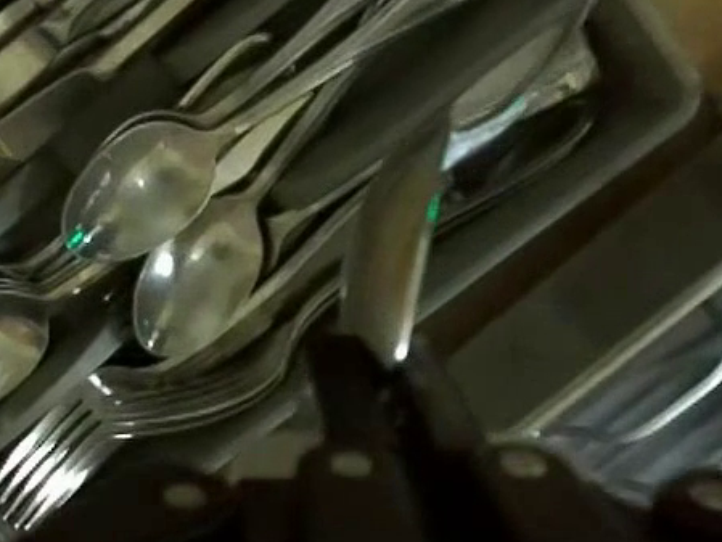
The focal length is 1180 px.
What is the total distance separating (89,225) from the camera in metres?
0.400

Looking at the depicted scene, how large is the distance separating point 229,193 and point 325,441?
31.2 cm

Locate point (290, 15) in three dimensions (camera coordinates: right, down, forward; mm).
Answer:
(-26, -92, 427)

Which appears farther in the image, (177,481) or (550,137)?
(550,137)

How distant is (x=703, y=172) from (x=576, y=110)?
0.058 meters

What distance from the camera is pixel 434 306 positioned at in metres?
0.439

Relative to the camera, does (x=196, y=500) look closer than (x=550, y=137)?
Yes

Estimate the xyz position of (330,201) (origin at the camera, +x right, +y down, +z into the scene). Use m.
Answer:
(-0.012, -0.026, 0.446)

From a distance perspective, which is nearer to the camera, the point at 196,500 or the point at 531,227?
the point at 196,500

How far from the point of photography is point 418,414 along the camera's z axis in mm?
150

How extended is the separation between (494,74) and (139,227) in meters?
0.140

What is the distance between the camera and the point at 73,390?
43.5cm

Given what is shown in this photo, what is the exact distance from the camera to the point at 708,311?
44.8 cm

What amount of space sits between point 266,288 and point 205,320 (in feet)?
0.089

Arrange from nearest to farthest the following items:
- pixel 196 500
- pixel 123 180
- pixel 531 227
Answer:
pixel 196 500 → pixel 123 180 → pixel 531 227

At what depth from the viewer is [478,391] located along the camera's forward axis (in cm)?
40.0

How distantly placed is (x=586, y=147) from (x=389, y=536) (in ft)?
1.149

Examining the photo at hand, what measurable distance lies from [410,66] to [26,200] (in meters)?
0.149

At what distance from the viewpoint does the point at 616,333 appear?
0.373m

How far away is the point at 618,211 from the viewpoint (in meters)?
0.441

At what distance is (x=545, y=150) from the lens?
0.451 meters

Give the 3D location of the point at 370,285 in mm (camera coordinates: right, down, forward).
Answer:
(1, 2, 174)

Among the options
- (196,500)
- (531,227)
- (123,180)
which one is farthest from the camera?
(531,227)
